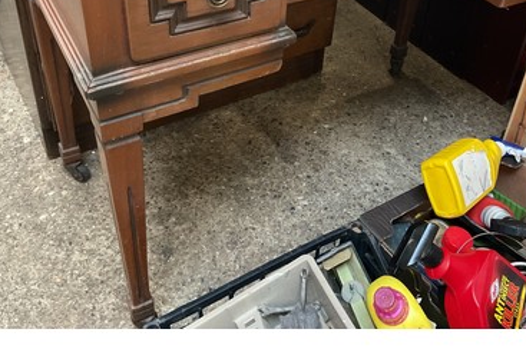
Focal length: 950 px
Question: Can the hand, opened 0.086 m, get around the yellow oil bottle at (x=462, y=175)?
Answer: no

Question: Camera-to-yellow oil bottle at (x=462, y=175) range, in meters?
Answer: The range from the camera to the yellow oil bottle at (x=462, y=175) is 1.90 m.

